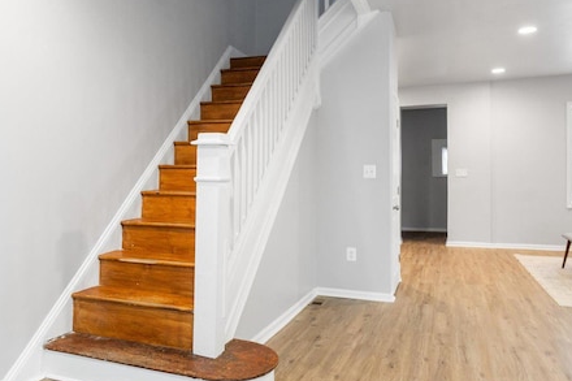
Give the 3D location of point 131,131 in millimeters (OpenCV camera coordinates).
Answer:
(-1039, -394, 3105)

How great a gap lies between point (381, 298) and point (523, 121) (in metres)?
4.34

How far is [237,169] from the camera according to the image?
8.50 ft

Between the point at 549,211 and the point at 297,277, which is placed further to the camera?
the point at 549,211

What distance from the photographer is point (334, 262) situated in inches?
169

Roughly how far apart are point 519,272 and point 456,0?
9.95 feet

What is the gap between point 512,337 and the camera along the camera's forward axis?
328 centimetres

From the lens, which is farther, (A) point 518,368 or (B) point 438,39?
(B) point 438,39

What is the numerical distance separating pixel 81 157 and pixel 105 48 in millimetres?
730

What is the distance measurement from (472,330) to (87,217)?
263 centimetres

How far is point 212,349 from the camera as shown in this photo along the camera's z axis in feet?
7.42

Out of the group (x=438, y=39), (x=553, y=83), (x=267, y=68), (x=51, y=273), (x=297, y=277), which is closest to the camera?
(x=51, y=273)

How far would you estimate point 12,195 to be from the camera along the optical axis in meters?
2.16

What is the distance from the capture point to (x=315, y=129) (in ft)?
14.0

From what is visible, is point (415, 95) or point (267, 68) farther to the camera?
point (415, 95)

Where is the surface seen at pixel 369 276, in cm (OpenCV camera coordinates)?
(71, 73, 421)

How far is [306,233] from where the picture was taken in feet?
13.1

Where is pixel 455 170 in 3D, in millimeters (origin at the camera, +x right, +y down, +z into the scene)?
(2486, -296, 7352)

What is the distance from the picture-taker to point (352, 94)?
421 cm

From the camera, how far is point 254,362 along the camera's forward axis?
7.32ft

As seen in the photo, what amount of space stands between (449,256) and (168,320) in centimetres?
488

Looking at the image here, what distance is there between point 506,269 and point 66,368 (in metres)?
4.81

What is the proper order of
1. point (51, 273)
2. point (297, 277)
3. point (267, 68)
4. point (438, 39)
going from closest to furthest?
point (51, 273), point (267, 68), point (297, 277), point (438, 39)
